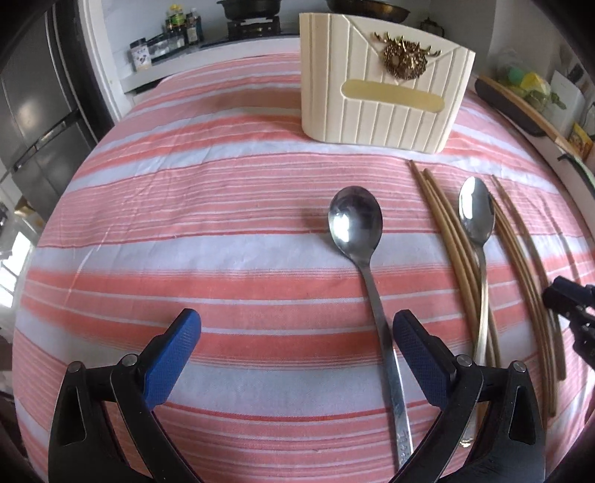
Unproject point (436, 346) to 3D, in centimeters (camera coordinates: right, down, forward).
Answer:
(5.6, 4.0, 7.3)

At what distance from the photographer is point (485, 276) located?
12.0 cm

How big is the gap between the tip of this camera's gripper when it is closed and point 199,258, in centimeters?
6.7

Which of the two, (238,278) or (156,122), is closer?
(238,278)

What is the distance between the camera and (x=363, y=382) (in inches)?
3.81

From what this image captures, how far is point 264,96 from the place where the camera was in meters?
0.267

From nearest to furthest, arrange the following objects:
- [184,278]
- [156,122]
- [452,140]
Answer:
[184,278] → [452,140] → [156,122]

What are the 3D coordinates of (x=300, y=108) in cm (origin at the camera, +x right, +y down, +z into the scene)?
(0.6, -16.7, 24.3)

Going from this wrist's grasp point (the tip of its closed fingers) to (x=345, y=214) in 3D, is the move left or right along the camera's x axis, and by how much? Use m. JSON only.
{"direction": "right", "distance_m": 0.030}

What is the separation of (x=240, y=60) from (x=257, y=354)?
2.077ft

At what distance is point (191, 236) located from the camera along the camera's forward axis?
14.6 cm

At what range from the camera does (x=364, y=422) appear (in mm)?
85

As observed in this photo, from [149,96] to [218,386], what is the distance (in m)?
0.565

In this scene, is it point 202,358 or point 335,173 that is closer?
point 202,358

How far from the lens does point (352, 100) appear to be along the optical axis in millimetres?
161

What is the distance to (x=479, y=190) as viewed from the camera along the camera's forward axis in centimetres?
14.3

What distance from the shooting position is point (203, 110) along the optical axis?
255 millimetres

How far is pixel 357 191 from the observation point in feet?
0.443

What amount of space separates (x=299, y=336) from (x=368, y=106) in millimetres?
184

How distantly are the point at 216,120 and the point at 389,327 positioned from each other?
0.270 metres

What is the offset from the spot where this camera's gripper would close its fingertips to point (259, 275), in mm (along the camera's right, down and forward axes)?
(-20, -18, 0)

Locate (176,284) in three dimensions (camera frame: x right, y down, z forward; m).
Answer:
(-0.074, 0.024, 0.127)

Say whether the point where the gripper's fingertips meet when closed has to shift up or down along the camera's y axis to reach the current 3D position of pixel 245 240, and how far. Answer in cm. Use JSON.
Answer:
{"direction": "up", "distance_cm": 3.8}

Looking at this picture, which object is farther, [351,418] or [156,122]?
[156,122]

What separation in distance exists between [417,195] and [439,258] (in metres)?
0.058

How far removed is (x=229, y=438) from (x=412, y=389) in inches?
3.84

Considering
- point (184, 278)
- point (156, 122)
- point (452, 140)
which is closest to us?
point (184, 278)
